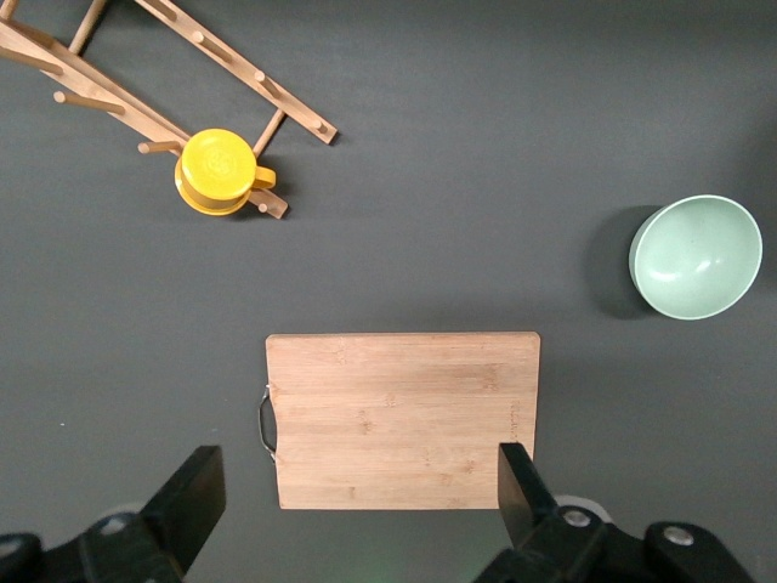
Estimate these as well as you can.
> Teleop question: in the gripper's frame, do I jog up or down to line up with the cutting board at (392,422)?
down
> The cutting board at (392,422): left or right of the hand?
right
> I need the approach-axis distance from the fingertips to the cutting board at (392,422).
42 centimetres
